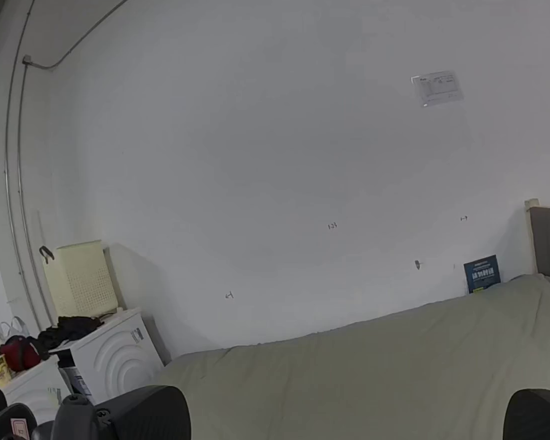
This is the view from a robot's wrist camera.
### Say how far the surface at (x=295, y=34) is from the surface at (x=189, y=315).
approximately 1.66 m

### What's the depth of the surface at (x=189, y=315) in this frame?
approximately 1.60 m

### What's the camera depth reading for the surface at (x=448, y=88)?
approximately 1.09 m

### What distance separates the surface at (x=350, y=316) from the camera?
approximately 1.29 m

### What is the depth value of the surface at (x=205, y=367)?
approximately 1.24 m

